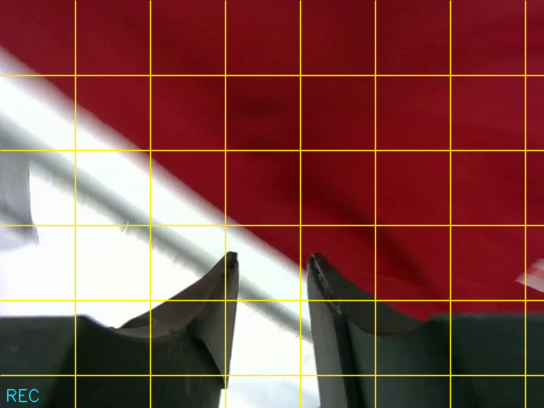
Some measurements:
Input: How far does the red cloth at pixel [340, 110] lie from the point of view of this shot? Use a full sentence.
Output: The camera sees the red cloth at pixel [340, 110] at a depth of 220 mm.
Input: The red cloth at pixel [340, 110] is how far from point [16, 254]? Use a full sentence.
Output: Going straight from point [16, 254] to the red cloth at pixel [340, 110] covers 493 mm.
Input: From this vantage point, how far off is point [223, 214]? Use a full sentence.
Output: From where the picture was taken, point [223, 214] is about 299 mm away.
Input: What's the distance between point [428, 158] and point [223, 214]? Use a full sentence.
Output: Taking depth into account, point [428, 158] and point [223, 214] are 172 mm apart.
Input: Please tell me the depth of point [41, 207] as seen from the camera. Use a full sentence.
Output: The depth at point [41, 207] is 389 mm.
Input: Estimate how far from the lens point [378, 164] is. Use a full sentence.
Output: From the lens, point [378, 164] is about 228 mm away.
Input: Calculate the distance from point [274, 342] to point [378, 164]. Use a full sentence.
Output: Measured point to point, point [274, 342] and point [378, 164] are 225 mm apart.
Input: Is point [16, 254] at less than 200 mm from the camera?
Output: No
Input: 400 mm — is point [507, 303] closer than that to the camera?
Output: Yes
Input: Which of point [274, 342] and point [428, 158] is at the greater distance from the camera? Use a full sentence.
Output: Given point [274, 342] and point [428, 158], the farther one from the lens is point [274, 342].
